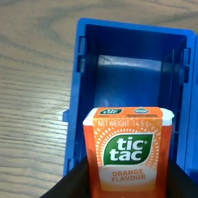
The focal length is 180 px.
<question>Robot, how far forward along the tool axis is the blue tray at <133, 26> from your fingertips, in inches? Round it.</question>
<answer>around 4 inches</answer>
